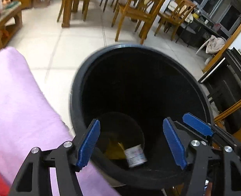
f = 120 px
Input: What distance is there between the black round trash bin at (79,81) and pixel (124,12)?
Output: 1.49m
Input: What distance is there between pixel (90,9) and pixel (117,98)?
Output: 2.64m
Input: What distance is there between pixel (84,44) and pixel (155,88)?
Output: 1.34m
Input: What distance is there between pixel (54,5) and pixel (204,65)?
Output: 3.76m
Input: Is pixel (204,65) in excess of 4.7m from the lens? Answer yes or no.
Output: No
Input: Need to know the nearer one: pixel (54,5) or the black round trash bin at (79,81).
Output: The black round trash bin at (79,81)
Input: Tell me how far into the scene pixel (124,12) sits, measured from the camera.
Output: 1.23m
Input: How far off is pixel (155,88) from whoever took this picture?
Output: 0.30m
